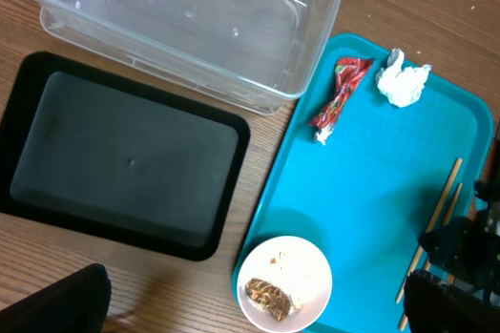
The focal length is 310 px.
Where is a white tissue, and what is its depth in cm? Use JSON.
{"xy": [401, 84], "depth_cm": 42.9}
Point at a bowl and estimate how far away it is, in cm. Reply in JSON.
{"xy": [286, 261], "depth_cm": 41.2}
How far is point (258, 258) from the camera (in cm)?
40.4
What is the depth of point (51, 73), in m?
0.374
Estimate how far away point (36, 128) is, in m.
0.373
